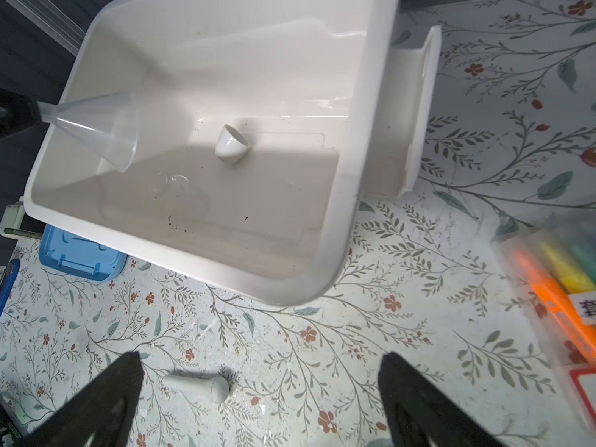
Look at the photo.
Which way to the white pestle seen at (212, 389) from the tool tip, left or right?
Answer:
left
How far do I shift left or right to line up with the small white dish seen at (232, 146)? Answer in cm.
Answer:
3.3 left
How far back from the lens is the small white dish? Answer in cm. Number only.
Answer:
33.4
How far in front of the tool tip does the white pestle seen at (212, 389) sit along the gripper's pointing direction, ignoring sideways offset? Answer in cm. Number only.
Answer:
11.4
